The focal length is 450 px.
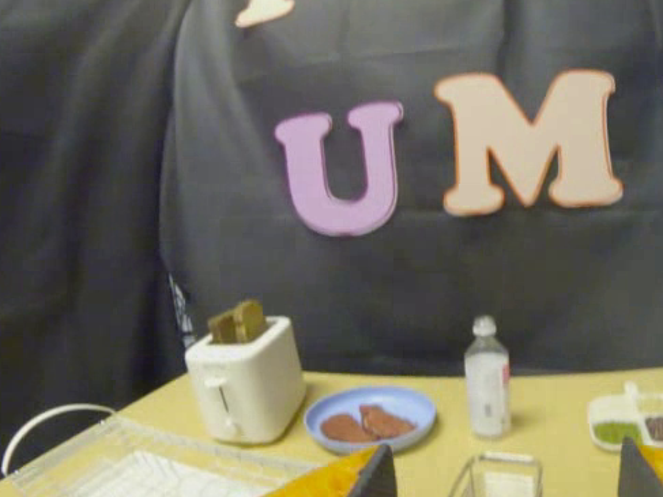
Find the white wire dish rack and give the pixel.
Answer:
(128, 477)

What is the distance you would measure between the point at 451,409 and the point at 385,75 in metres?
0.77

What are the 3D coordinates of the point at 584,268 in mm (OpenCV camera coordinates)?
(474, 42, 745)

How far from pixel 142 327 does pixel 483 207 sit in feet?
3.00

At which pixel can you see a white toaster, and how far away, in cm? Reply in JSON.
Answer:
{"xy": [247, 379], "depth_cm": 62.4}

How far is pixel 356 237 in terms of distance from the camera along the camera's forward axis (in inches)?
37.28

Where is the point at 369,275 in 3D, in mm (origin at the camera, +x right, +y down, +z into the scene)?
(80, 65, 942)

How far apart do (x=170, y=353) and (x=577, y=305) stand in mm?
1045

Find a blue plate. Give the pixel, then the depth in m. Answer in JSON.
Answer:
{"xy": [373, 418], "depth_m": 0.635}

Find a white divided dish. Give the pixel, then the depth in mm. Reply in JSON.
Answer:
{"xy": [643, 421], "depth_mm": 458}

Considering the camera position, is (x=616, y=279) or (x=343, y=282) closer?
(x=616, y=279)

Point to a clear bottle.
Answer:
(486,379)

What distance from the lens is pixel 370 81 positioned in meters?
0.92

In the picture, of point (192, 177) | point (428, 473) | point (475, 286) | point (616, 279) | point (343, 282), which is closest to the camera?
point (428, 473)

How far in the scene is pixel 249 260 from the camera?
107.0 centimetres

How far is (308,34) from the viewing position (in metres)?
0.99

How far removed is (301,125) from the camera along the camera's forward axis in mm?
990

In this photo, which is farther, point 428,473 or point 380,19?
point 380,19

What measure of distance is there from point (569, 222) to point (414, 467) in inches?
22.76

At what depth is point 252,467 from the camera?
55.3 cm

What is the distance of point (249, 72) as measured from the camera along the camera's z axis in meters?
1.06

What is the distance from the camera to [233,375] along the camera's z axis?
0.62 meters
